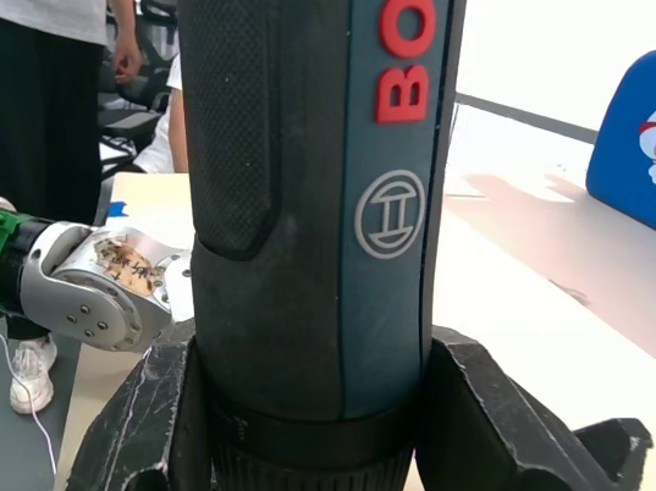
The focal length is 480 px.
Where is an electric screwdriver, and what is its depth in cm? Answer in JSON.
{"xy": [319, 88], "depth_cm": 5.4}
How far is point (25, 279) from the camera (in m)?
0.233
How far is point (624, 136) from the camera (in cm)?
60.8
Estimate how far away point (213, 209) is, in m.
0.063
